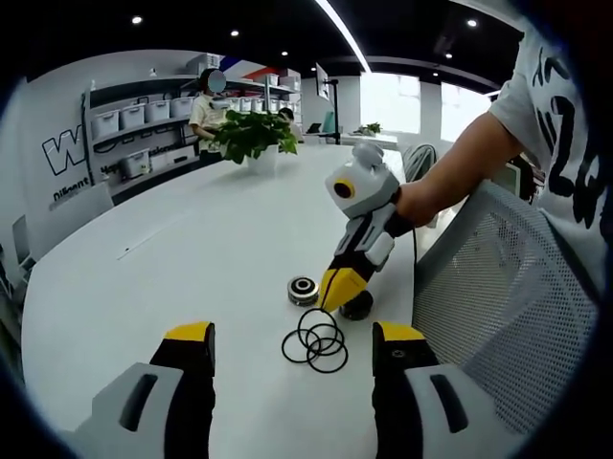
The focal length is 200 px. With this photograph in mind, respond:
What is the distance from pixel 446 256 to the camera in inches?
10.20

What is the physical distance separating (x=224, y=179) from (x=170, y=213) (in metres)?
0.346

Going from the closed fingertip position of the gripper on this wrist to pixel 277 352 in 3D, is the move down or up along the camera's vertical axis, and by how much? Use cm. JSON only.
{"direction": "down", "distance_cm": 7.2}

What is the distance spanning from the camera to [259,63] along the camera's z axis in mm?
3029

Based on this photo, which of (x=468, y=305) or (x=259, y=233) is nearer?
(x=468, y=305)

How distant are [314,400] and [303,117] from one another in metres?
5.742

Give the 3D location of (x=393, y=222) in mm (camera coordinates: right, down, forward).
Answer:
(96, -13, 204)

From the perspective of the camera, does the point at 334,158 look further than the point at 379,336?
Yes

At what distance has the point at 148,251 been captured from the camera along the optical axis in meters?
0.368

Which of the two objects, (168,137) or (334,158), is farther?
(168,137)

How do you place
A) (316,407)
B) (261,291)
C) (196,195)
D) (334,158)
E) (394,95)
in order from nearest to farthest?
1. (316,407)
2. (261,291)
3. (196,195)
4. (334,158)
5. (394,95)

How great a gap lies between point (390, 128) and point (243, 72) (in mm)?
3691

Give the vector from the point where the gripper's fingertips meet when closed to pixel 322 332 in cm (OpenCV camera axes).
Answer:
(1.8, 5.7, 10.3)

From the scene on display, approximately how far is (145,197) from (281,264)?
2.898 ft

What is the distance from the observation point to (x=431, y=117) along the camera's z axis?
12.305 ft

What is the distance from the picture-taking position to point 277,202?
0.563 metres

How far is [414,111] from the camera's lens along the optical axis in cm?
388.9

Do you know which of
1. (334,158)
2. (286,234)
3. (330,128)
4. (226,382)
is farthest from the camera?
(330,128)

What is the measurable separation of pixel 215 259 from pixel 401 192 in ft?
1.059

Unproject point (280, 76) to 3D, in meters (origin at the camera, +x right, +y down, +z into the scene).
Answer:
(-0.515, -3.371, 3.374)

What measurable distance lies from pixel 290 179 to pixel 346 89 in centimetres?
525.2

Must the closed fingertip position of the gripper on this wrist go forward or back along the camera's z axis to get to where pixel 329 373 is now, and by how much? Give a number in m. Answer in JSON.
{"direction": "forward", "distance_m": 0.057}

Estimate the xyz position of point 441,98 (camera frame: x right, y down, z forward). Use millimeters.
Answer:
(3472, -3461, 3386)

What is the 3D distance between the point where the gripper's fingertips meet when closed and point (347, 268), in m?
0.093

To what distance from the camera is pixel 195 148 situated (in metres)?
2.296

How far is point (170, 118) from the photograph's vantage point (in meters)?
1.543

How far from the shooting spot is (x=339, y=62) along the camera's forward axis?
387.0cm
